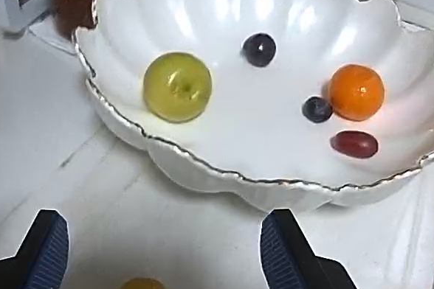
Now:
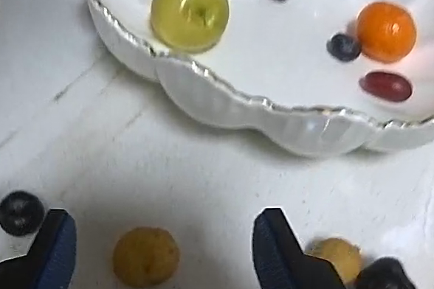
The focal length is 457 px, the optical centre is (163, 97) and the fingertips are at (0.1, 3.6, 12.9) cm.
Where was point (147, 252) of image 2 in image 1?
out of view
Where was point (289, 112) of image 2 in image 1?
[256, 183]
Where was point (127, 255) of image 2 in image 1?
out of view
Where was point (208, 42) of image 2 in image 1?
[194, 113]
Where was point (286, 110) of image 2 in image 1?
[253, 181]
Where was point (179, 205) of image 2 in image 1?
[169, 259]
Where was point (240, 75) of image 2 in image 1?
[219, 146]
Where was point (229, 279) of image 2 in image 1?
out of view
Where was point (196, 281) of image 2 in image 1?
out of view
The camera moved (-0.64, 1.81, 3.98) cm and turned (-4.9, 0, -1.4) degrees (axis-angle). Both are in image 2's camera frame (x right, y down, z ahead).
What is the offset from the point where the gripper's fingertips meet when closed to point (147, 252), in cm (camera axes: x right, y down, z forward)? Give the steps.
Same point in image 1: out of view, so can't triangulate
Depth ≈ 17.5 cm
Right of the camera ≈ -0.6 cm
Down from the camera ≈ 6.2 cm
From the fingertips = (right, down, depth) − fingertips = (-0.6, 6.2, 17.5) − (0.1, 3.6, 12.9) = (-0.7, 2.6, 4.6) cm
Between the fingers? no
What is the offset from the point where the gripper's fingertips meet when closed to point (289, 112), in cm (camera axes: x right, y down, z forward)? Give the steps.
Same point in image 1: (256, 183)
Lens distortion: small
With the camera's turn undone = (256, 183) rotated by (4.9, 0, 1.4) degrees = (253, 145)
Shift in x = 253 − 289 = -36 px
Pixels from centre = 253 − 163 = 90 px
Depth = (focal length × move right − pixels from centre × move ahead) ÷ shift = (457 × (-0.64) − 90 × 3.98) ÷ (-36) = (-292.48 − 358.2) ÷ (-36) = -650.68 ÷ (-36) = 18.1 cm
Right of the camera = (x − centre x) × depth ÷ focal length = (289 − 163) × 18.1 ÷ 457 = 5.0 cm
Down from the camera = (y − centre y) × depth ÷ focal length = (112 − 97) × 18.1 ÷ 457 = 0.6 cm
From the fingertips = (right, down, depth) − fingertips = (5.0, 0.6, 18.1) − (0.1, 3.6, 12.9) = (4.9, -3.0, 5.2) cm
Between the fingers? no
